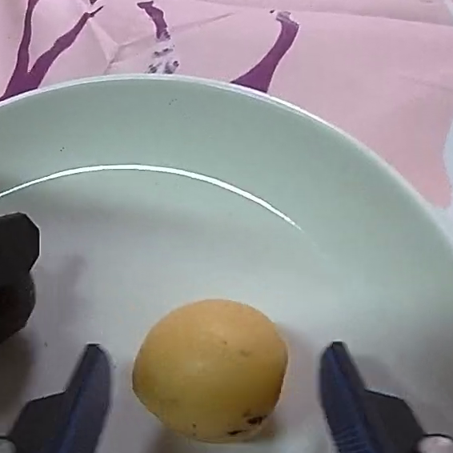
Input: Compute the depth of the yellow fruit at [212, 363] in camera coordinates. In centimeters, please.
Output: That's 11.1 centimeters.
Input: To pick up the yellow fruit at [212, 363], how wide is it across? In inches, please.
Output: Somewhere near 1.4 inches.
